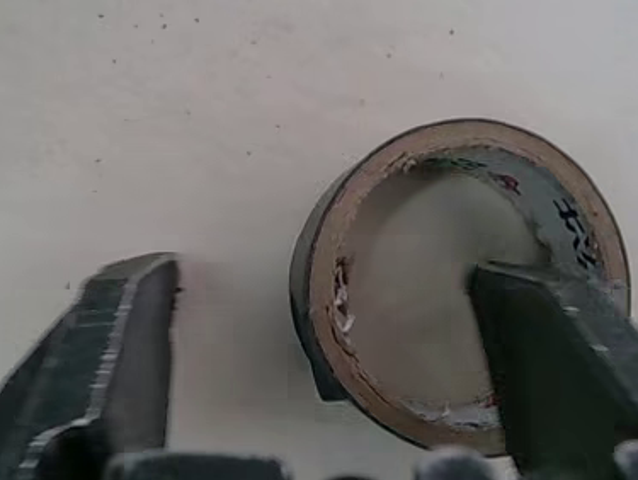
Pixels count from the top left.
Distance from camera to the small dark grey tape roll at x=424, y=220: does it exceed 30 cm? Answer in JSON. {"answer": false}
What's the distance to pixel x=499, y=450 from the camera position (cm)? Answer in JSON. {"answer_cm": 10.4}
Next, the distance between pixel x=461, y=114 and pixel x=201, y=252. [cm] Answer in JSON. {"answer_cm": 5.2}
